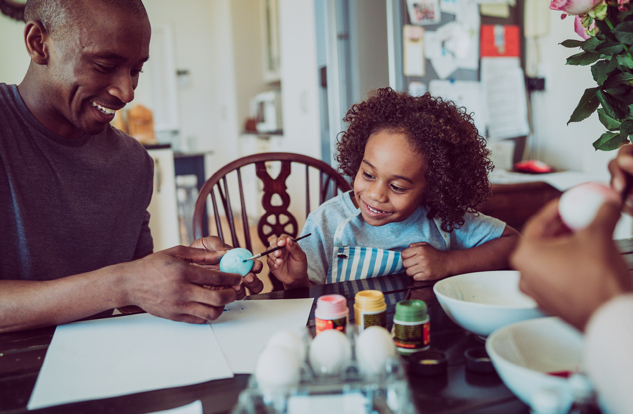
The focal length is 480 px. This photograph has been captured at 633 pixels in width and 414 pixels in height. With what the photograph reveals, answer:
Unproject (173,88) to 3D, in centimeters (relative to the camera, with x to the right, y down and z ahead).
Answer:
(-178, -148, 594)

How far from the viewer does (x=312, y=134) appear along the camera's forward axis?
3.23 m

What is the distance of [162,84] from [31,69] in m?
5.20

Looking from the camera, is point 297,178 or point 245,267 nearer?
point 245,267

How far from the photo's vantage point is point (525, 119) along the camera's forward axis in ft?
8.21

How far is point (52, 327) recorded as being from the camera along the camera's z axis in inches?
32.5

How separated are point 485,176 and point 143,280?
95 cm

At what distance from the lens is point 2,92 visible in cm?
109

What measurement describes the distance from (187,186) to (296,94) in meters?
1.55

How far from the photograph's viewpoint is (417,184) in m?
1.21

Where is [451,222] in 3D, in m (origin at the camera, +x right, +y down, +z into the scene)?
(0.35, 0.04, 1.24)

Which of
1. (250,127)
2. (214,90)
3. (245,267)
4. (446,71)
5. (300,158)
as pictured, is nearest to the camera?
(245,267)

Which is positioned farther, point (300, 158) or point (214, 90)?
point (214, 90)

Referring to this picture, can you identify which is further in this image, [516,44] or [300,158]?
[516,44]

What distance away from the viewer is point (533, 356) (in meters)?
0.60

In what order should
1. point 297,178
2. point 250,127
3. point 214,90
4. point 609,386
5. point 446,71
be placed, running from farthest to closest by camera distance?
point 214,90 > point 250,127 > point 297,178 > point 446,71 > point 609,386

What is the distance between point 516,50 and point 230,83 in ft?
11.9

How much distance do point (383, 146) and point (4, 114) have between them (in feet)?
2.88

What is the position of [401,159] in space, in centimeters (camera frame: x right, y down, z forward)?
(21, -12, 118)

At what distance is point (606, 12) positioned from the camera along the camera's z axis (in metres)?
0.80

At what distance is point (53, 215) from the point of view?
43.2 inches

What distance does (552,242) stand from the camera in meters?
0.46

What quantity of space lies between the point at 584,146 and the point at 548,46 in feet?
1.79
